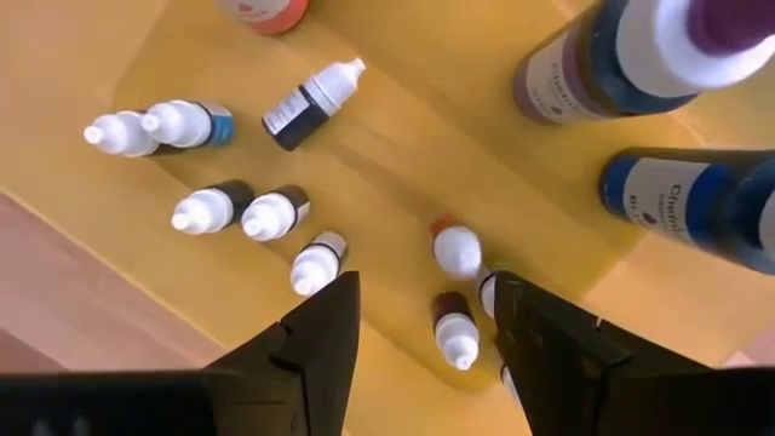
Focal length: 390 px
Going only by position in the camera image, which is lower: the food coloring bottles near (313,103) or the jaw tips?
the jaw tips
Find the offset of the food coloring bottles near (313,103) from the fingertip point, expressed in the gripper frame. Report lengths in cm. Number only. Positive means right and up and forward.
-4.3, +4.4, +7.2
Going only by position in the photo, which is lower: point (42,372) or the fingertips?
point (42,372)
